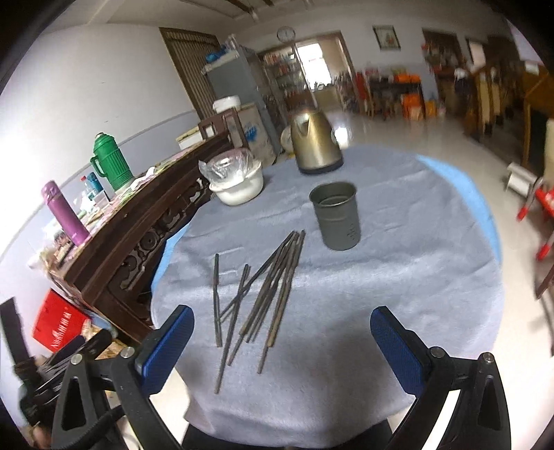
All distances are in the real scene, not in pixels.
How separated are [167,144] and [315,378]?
2.266 metres

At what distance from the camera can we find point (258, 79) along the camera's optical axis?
242.5 centimetres

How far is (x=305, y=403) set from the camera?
205mm

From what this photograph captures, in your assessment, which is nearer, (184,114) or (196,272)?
(196,272)

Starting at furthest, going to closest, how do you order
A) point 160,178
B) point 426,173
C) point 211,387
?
point 160,178
point 426,173
point 211,387

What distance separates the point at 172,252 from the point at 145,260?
10.4cm

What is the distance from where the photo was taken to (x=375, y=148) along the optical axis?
0.674 meters

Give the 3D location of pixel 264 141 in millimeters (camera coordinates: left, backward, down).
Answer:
(199, -2481, -1307)

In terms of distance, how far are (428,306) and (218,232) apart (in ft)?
1.718

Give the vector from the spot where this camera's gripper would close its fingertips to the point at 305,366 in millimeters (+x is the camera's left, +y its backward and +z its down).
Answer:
(-32, -114, 122)

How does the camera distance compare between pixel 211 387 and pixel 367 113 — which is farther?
pixel 367 113

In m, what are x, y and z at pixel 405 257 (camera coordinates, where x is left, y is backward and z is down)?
(-0.207, -0.307, 0.020)

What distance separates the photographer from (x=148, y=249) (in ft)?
1.896

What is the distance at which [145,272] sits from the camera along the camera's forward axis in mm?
556

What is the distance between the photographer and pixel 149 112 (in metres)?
1.495

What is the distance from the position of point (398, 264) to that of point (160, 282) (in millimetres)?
536

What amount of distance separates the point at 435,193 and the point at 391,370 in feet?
1.328

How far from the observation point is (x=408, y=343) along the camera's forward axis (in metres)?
0.073

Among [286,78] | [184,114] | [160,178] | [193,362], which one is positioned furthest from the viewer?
[286,78]

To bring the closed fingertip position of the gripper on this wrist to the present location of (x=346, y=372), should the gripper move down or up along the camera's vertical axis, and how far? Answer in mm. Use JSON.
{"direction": "down", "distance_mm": 121}

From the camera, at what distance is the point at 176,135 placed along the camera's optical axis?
1.862 m

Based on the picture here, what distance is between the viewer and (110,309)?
419 millimetres

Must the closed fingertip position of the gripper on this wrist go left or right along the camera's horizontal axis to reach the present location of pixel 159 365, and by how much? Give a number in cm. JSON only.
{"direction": "left", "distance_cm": 5.2}

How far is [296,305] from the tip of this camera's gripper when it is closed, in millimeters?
202

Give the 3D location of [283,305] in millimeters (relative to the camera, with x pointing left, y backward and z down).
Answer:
(-5, -326, 96)

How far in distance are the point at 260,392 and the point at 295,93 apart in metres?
4.883

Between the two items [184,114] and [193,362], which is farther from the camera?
[184,114]
